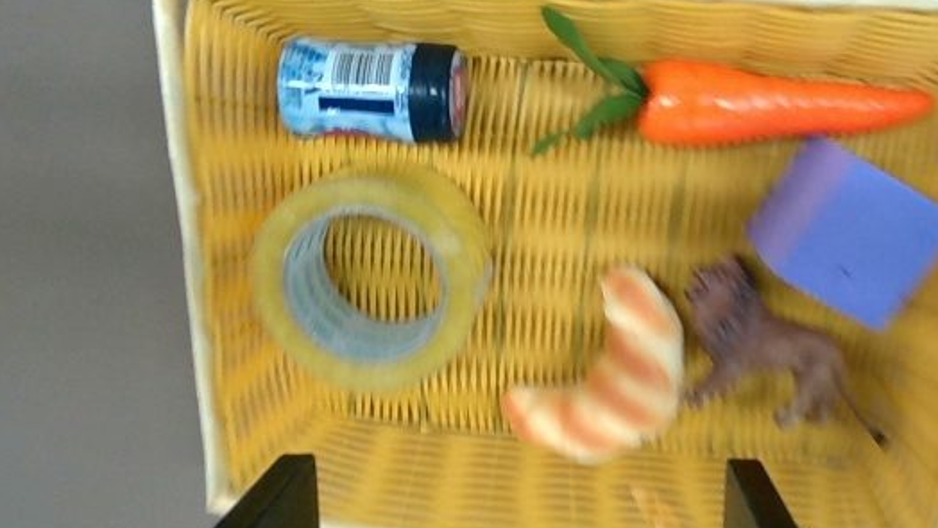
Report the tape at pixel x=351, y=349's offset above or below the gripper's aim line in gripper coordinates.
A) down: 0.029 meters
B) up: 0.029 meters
A
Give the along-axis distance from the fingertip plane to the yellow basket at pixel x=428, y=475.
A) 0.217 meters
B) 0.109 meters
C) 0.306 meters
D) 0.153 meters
A
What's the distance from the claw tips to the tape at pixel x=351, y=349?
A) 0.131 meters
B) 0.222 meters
B
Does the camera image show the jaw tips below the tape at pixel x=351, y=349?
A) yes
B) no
A
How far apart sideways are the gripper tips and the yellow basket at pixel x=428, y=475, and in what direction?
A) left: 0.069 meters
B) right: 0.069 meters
A
